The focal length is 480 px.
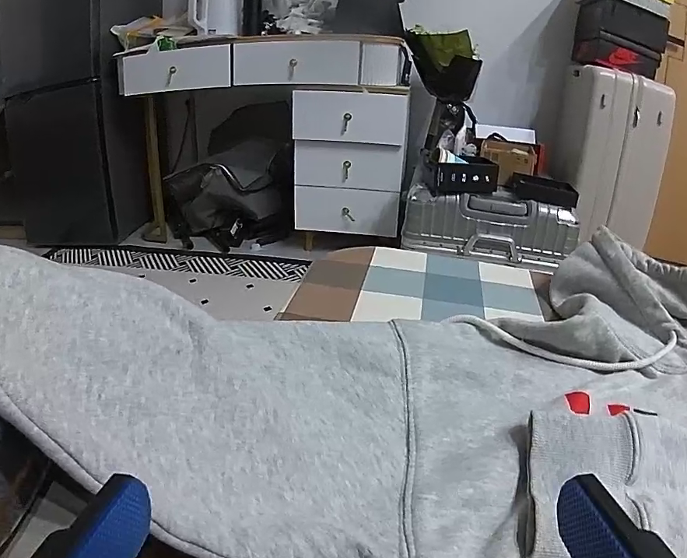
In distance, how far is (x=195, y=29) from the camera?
127.0cm

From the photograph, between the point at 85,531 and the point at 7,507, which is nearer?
the point at 85,531

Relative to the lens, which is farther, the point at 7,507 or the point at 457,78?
the point at 457,78

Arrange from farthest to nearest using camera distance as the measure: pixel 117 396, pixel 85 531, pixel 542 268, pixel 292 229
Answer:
pixel 292 229 → pixel 542 268 → pixel 117 396 → pixel 85 531

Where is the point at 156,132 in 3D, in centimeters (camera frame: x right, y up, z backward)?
(-63.1, 51.3, -150.2)

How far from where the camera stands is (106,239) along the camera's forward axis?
1585 millimetres

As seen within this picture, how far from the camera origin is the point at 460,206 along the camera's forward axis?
1.14 m

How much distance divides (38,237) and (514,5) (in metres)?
1.98

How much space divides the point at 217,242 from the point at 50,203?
27.35 inches

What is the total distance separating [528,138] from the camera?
1414mm

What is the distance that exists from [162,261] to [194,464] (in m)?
1.44

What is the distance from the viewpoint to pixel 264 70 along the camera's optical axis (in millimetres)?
1282

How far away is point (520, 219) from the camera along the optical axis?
1122 millimetres

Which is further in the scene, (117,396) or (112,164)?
(112,164)

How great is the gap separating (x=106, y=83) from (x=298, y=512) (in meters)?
1.60

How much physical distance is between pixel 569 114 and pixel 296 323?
55.43 inches

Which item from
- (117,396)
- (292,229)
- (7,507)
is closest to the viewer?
(7,507)

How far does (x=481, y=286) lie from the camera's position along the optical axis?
0.48m

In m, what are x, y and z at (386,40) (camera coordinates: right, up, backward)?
(0.117, 0.683, -1.247)

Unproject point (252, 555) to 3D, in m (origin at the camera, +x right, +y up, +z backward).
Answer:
(-0.037, -0.108, -0.165)

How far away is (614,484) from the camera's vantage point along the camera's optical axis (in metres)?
0.23

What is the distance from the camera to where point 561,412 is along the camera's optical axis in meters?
0.27

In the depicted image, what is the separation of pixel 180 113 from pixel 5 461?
1.87m
